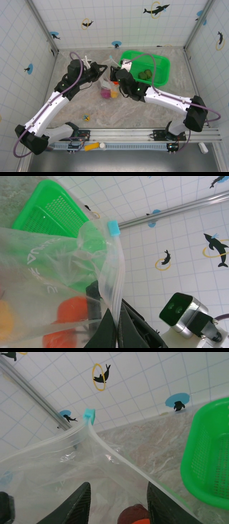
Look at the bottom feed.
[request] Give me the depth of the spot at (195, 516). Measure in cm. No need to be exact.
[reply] Roughly 30 cm.
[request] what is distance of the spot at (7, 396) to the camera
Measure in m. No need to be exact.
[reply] Roughly 0.57 m.
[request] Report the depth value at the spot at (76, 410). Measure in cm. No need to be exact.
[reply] Roughly 70 cm.
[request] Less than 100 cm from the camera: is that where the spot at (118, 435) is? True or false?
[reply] True.
